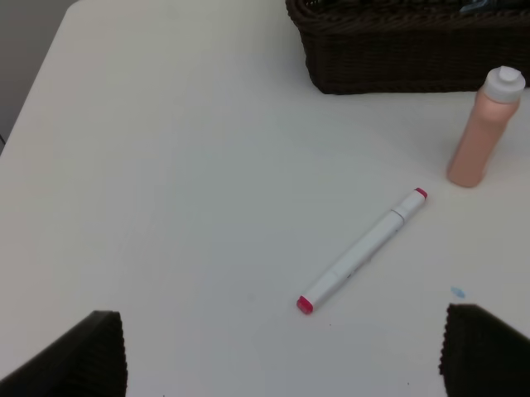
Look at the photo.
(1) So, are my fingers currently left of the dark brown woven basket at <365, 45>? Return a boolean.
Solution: True
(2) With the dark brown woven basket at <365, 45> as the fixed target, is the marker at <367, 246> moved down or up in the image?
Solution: Up
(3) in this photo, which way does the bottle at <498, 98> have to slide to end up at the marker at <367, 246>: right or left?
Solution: Left
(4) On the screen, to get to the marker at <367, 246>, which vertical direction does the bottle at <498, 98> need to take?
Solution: Down
